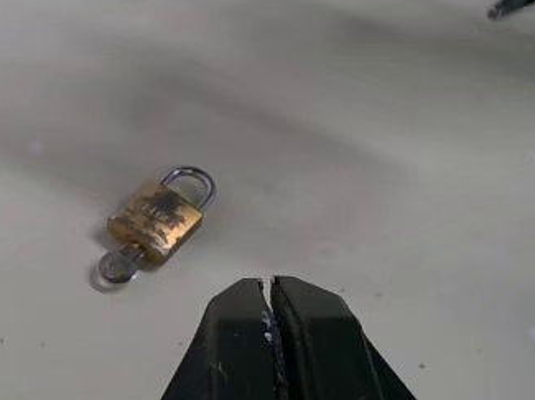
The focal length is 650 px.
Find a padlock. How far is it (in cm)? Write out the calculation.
Location: (153, 223)
Edges: (128, 199), (177, 248)
Size in the image = √((177 - 128)² + (248 - 199)²) = 69 px
Physical size ≈ 2.3 cm
Depth = focal length · physical size / size in the image = 650 · 2.3 / 69 = 21.7 cm
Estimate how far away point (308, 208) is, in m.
0.223
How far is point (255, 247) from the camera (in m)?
0.209
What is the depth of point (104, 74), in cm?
24.6
